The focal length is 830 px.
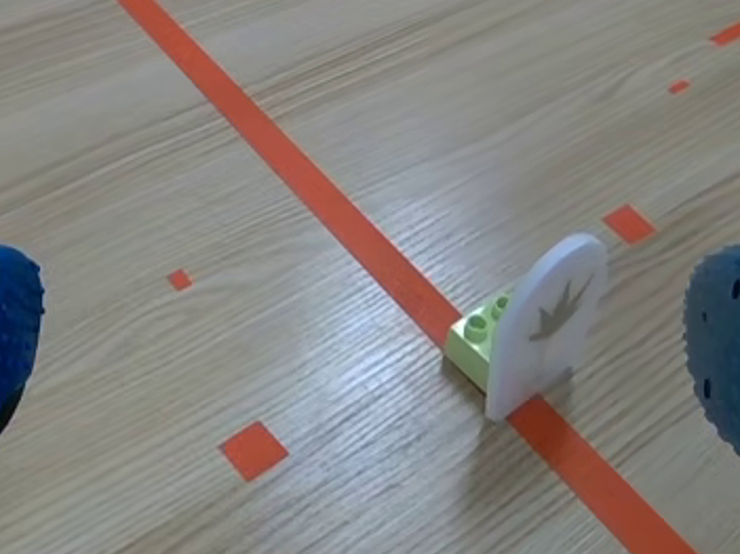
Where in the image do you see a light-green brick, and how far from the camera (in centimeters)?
(471, 342), 33.1 centimeters

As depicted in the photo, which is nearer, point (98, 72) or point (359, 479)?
point (359, 479)

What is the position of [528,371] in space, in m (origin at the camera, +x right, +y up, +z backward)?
(0.059, -0.036, -0.323)

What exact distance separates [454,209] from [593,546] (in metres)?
0.161

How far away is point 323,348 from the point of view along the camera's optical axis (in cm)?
34.5

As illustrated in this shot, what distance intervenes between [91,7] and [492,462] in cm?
33.2

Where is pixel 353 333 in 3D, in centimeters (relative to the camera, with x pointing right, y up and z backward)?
(-0.8, -2.4, -35.1)

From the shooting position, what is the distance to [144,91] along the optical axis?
422mm

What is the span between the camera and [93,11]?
1.494 ft

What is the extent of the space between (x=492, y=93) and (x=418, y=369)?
6.85 inches

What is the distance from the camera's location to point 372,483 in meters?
0.314

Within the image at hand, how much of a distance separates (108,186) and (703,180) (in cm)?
29.1

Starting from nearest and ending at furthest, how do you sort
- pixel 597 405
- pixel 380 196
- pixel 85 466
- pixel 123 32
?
pixel 85 466, pixel 597 405, pixel 380 196, pixel 123 32

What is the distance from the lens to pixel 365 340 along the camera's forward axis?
1.149 feet

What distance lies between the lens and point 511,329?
0.967ft

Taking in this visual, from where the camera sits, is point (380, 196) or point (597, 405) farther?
point (380, 196)

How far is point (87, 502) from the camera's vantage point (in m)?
0.298

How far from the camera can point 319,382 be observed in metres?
0.336
